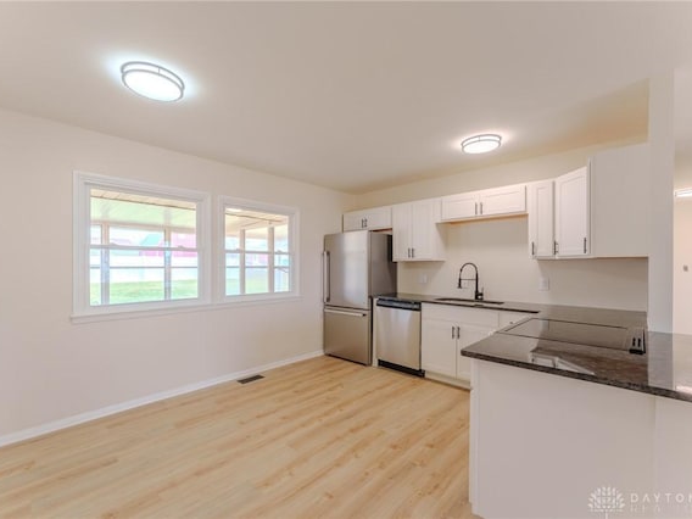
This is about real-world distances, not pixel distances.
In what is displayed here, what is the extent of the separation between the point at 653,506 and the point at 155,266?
3.77 meters

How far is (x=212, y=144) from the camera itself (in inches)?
123

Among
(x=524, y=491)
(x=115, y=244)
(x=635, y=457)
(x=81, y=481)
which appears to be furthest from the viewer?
(x=115, y=244)

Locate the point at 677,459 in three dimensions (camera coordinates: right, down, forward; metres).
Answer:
(1.24, 0.75, 1.26)

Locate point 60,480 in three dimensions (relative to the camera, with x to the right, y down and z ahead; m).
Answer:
(-1.78, 1.38, 1.94)

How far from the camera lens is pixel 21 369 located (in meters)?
2.39

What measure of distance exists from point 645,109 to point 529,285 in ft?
6.13

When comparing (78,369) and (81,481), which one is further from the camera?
(78,369)

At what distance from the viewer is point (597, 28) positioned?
1.63 meters

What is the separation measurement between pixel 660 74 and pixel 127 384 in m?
4.62

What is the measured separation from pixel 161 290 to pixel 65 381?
3.46 feet

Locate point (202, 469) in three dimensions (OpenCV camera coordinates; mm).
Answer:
(-942, 1376, 2080)

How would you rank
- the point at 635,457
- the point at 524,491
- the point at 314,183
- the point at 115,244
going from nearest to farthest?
the point at 635,457
the point at 524,491
the point at 115,244
the point at 314,183

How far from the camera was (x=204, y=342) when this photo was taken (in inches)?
137

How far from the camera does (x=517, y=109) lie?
8.05 feet

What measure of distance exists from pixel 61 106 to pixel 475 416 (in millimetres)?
3461

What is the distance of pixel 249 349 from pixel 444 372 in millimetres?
2285

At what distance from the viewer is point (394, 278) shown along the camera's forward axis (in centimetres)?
477

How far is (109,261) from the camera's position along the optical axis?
2.90 metres

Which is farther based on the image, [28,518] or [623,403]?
[28,518]

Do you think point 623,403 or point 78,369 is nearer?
point 623,403

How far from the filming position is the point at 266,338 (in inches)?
160

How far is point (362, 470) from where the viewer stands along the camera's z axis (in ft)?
6.90
